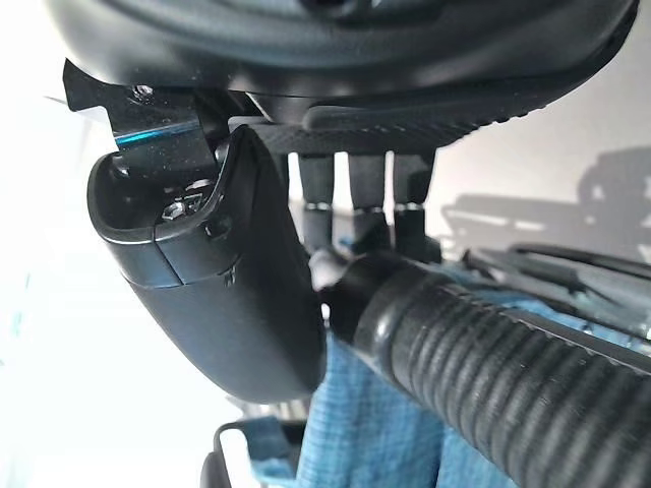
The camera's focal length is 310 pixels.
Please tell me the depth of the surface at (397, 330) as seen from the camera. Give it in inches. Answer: Roughly 3in.
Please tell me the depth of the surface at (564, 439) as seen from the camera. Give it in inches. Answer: Roughly 2in.
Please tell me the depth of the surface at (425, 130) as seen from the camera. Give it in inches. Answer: Roughly 3in.
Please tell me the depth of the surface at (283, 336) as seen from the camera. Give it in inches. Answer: Roughly 3in.
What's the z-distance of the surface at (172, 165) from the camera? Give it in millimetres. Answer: Roughly 62mm.
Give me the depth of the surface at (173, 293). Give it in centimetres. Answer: Roughly 7cm.
